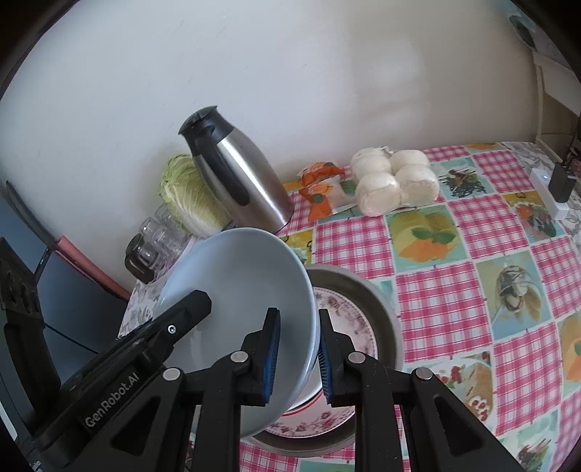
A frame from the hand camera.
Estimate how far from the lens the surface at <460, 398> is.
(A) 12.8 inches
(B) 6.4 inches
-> (B) 6.4 inches
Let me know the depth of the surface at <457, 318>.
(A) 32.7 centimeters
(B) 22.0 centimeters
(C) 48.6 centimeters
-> (B) 22.0 centimeters
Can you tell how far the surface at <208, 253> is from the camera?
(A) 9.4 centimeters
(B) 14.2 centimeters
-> (B) 14.2 centimeters
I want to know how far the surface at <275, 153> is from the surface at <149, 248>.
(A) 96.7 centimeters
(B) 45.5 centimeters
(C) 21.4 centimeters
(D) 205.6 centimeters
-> (B) 45.5 centimeters
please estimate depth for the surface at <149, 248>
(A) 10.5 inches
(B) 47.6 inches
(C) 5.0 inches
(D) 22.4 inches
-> (D) 22.4 inches
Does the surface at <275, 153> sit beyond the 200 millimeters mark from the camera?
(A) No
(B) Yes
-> (B) Yes
